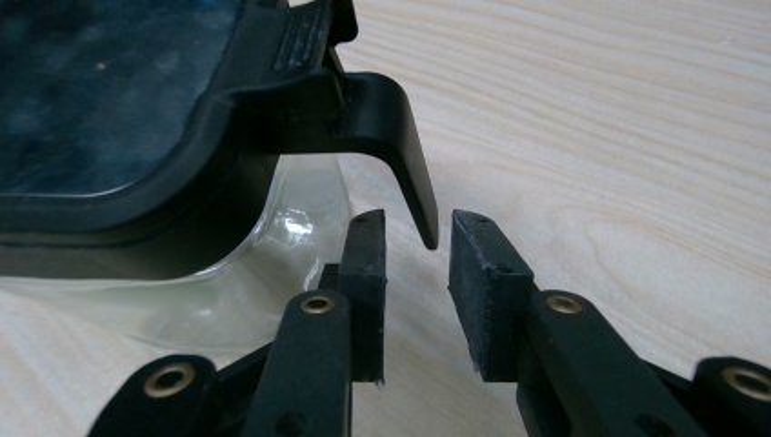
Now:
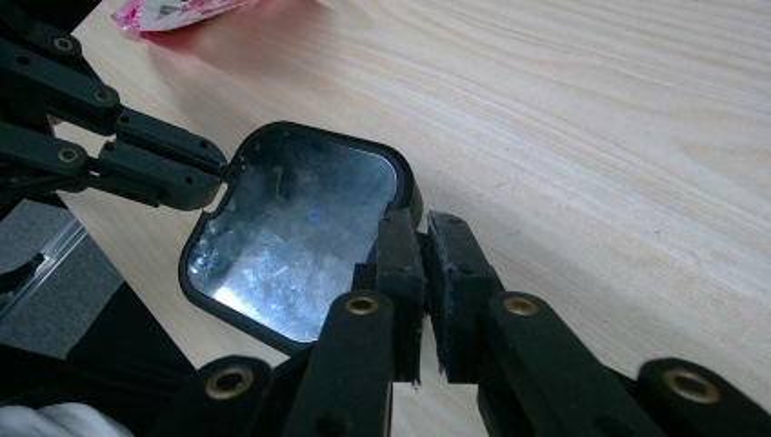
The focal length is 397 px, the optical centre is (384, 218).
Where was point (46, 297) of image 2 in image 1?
out of view
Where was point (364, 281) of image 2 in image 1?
on the gripper
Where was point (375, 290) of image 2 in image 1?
on the gripper
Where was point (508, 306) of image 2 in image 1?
on the gripper
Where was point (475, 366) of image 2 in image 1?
on the gripper
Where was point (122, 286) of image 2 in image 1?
out of view
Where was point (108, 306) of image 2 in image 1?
out of view
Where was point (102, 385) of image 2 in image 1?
out of view
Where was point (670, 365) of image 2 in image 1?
on the gripper
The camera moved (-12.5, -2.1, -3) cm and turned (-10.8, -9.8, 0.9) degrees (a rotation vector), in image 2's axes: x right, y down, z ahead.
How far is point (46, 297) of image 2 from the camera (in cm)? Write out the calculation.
In image 1: out of view, so can't triangulate
Depth: about 108.2 cm
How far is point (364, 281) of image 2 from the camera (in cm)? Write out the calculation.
In image 1: it moves with the camera, so can't triangulate
Depth: about 8.3 cm
